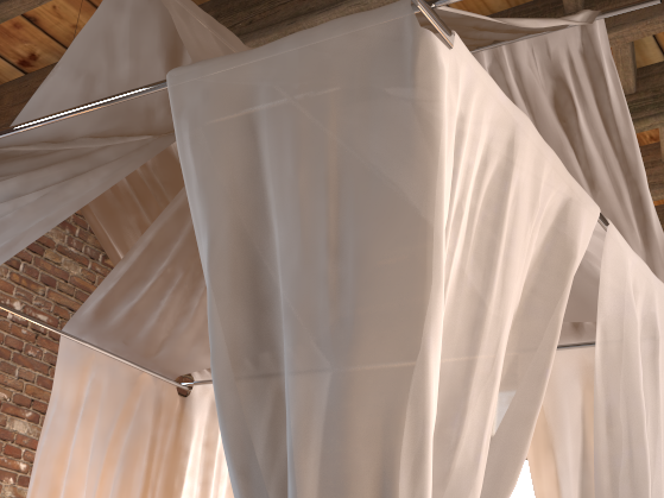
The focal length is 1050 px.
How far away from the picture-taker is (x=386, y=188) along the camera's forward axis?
6.22ft

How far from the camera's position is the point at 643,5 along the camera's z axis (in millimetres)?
2802

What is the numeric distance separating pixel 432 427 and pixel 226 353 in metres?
0.46

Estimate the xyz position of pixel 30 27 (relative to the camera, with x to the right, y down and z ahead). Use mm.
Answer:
(-1263, -909, 4644)

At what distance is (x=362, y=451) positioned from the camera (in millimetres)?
1715

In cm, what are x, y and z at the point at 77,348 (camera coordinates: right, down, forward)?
(-98, 39, 409)

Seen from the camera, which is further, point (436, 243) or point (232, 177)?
point (232, 177)

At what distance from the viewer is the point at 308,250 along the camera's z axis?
76.5 inches

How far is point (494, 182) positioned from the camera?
2.16 meters

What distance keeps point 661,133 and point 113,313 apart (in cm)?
250

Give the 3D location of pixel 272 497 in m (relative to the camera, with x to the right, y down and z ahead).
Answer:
(-0.11, 0.45, 1.87)

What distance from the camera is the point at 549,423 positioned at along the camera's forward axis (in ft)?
11.3

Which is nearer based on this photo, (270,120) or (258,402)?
(258,402)

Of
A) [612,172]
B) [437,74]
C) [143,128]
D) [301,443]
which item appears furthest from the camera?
[143,128]

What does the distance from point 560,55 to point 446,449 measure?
4.82 ft

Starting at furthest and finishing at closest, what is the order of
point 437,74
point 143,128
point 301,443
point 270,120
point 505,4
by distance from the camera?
1. point 505,4
2. point 143,128
3. point 270,120
4. point 437,74
5. point 301,443

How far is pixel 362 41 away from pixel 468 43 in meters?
0.81

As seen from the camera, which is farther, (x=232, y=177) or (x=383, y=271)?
(x=232, y=177)

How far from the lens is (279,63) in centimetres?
216

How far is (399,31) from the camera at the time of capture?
6.59 ft

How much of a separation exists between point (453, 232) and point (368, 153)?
235 millimetres

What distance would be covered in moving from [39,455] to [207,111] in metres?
2.12

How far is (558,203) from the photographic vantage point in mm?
2448
